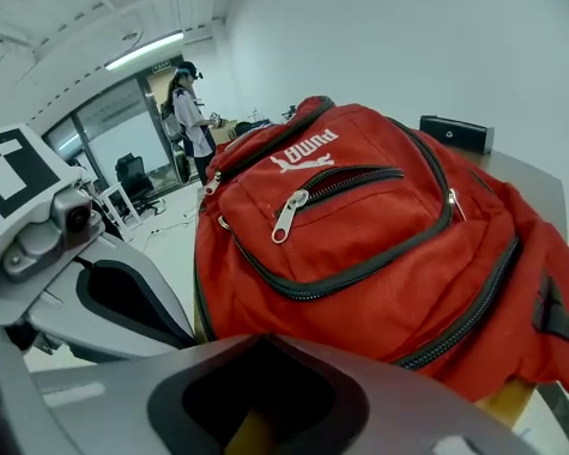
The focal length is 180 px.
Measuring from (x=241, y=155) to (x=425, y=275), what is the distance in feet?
0.832

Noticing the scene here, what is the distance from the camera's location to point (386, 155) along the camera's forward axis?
17.1 cm

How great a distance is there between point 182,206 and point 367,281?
3.273 meters

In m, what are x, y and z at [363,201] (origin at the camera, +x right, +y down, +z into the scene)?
(0.060, -0.020, 0.134)

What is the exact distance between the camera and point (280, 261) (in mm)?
130

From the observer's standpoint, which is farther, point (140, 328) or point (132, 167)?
point (132, 167)

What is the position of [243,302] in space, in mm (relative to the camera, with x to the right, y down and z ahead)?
(-30, 57, 126)

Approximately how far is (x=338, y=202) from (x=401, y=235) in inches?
2.23

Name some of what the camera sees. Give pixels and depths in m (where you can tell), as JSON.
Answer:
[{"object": "bag", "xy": [386, 247], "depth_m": 0.128}, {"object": "person", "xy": [192, 109]}]

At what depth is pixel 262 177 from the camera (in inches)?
7.03

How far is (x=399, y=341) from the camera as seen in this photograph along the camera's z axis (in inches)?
3.33

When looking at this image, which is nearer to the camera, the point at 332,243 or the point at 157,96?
the point at 332,243

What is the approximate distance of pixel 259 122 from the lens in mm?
2412

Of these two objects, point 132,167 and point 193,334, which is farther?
point 132,167

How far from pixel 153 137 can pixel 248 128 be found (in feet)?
9.197

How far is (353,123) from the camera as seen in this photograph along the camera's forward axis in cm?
19.3

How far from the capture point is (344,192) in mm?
136

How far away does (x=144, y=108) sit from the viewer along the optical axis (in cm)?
297.2
